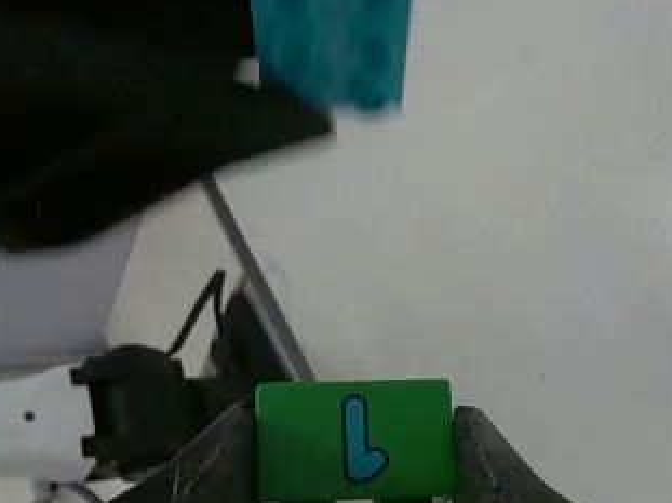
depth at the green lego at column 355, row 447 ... 0.132 meters
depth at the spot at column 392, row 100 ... 0.181 meters
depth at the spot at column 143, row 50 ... 0.173 meters
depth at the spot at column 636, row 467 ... 0.368 meters
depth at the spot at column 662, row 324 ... 0.360 meters
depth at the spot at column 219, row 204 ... 0.734 meters
